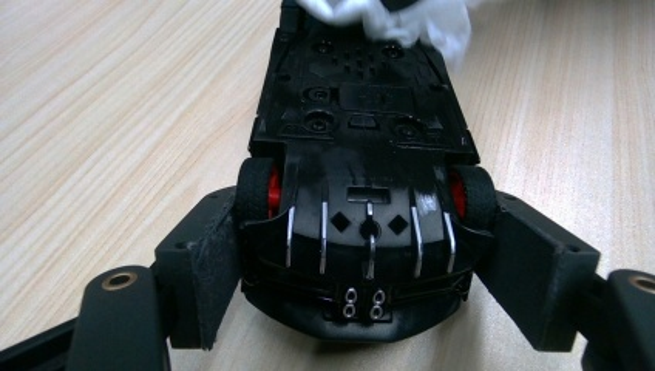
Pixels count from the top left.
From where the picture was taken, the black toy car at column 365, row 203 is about seven centimetres away.
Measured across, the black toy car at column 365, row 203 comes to six centimetres.
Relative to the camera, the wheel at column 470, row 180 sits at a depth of eight centimetres.
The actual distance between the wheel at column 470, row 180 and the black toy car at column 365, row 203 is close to three centimetres.
